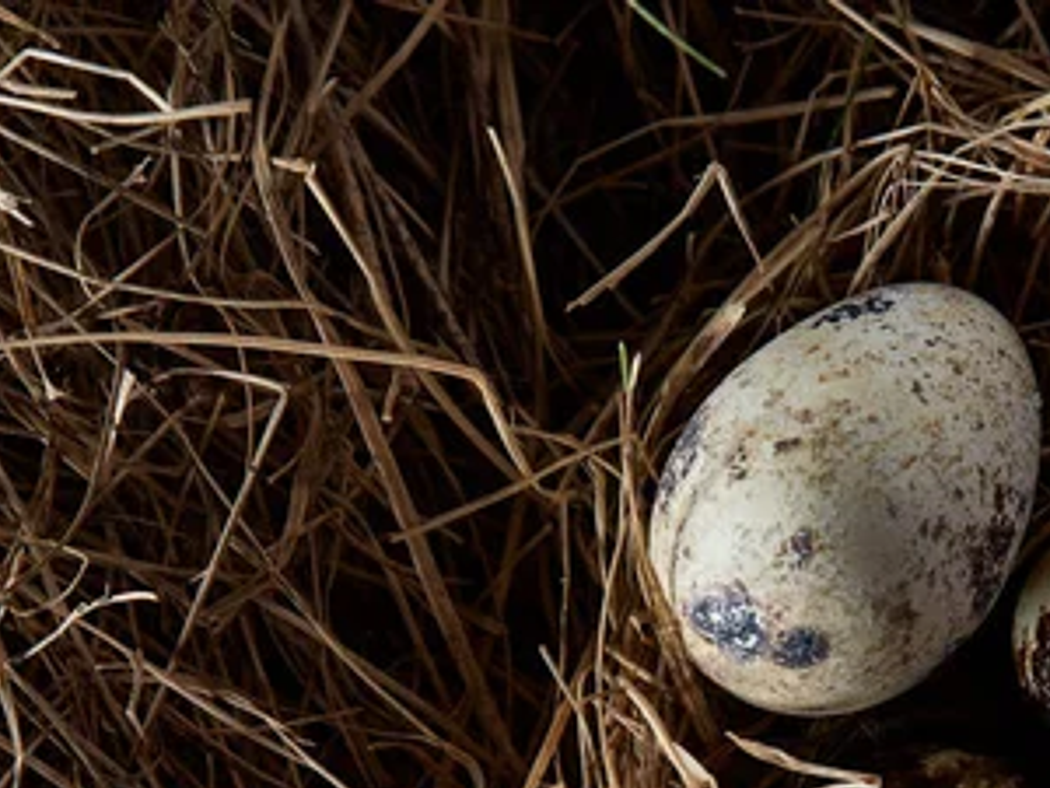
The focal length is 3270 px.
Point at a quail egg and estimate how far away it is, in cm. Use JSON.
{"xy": [852, 499], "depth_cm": 23.0}
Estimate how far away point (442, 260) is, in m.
0.257
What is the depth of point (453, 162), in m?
0.259
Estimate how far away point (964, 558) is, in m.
0.235
